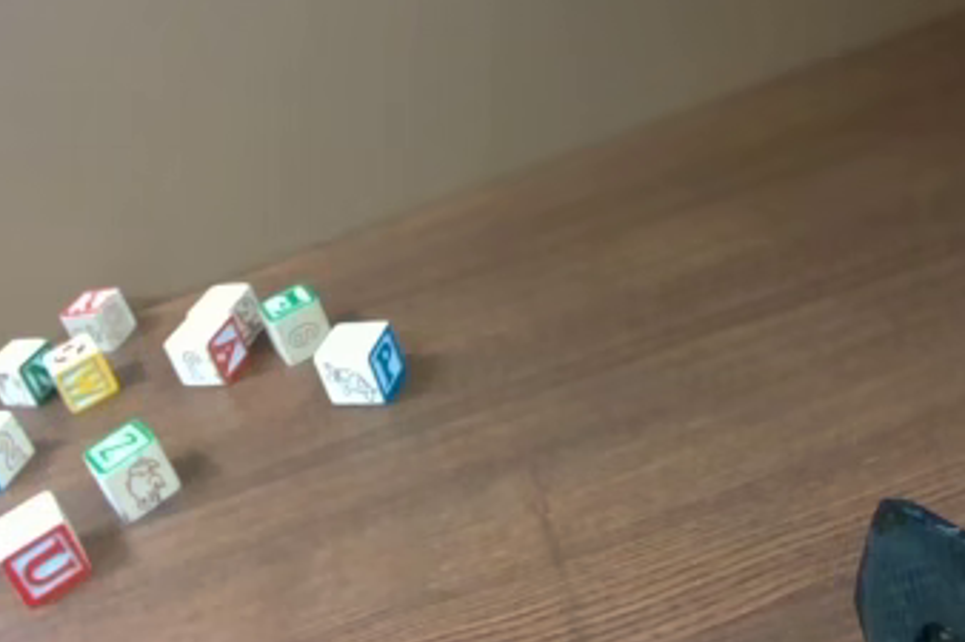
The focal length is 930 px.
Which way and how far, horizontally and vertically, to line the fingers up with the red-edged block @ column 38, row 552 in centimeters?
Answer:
To point right at the red-edged block @ column 38, row 552, I need to shift 16.3cm to the left and 23.0cm down.
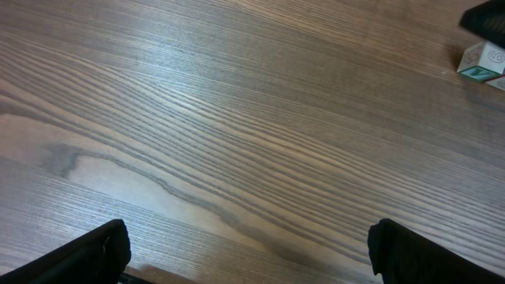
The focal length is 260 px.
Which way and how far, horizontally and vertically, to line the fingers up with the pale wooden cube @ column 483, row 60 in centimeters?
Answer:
To point right at the pale wooden cube @ column 483, row 60, I need to shift 25.2cm to the right and 3.1cm up.
